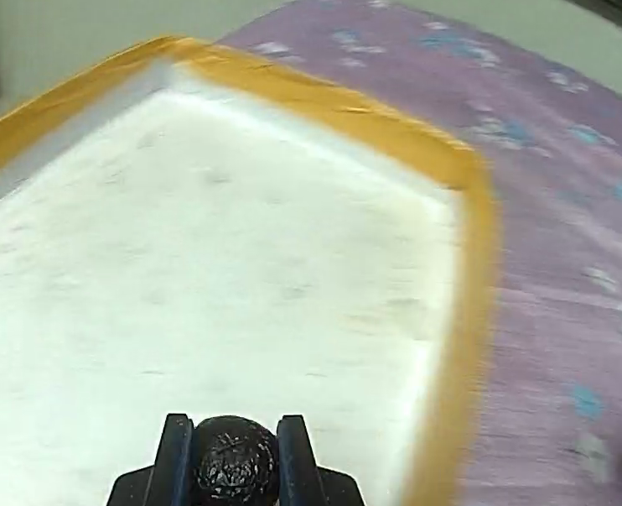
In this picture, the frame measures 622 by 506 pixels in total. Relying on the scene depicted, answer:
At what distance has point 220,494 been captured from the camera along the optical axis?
10.5 cm

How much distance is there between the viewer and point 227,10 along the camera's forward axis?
140.2cm

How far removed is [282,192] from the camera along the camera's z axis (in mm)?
286

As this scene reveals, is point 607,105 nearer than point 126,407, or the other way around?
point 126,407

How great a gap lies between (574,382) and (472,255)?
8.6 centimetres

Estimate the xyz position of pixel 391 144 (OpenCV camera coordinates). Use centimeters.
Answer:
(5.0, -6.6, 31.2)

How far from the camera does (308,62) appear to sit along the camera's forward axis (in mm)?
453

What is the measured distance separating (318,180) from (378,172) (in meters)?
0.04

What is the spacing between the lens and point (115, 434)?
16.2 cm

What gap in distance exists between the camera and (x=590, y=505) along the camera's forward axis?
0.607 feet

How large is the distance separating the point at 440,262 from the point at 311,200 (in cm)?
7.8

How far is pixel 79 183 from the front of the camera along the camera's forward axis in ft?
0.81

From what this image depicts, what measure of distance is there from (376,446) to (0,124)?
218mm

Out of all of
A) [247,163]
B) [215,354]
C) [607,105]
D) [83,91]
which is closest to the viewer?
[215,354]

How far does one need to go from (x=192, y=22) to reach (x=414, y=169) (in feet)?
4.51

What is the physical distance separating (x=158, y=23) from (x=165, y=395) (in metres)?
1.57

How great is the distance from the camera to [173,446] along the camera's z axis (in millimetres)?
101

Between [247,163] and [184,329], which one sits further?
[247,163]

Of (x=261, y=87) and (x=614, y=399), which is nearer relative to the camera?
(x=614, y=399)

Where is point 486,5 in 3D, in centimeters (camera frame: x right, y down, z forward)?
(48.3, -65.5, 120.9)

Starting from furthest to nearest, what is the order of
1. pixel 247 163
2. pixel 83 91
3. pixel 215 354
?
pixel 247 163, pixel 83 91, pixel 215 354

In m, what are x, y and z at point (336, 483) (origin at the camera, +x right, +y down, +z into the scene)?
(0.006, 0.044, 0.093)

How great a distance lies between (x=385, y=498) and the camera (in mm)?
172
